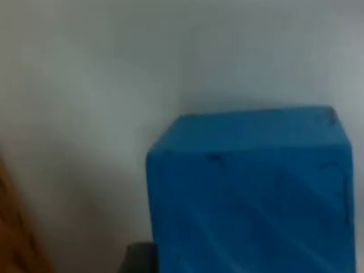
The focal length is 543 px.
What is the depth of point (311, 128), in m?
0.137
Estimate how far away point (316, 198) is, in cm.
12.3
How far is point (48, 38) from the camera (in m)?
0.182
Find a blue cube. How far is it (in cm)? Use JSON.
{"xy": [252, 216], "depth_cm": 12.7}
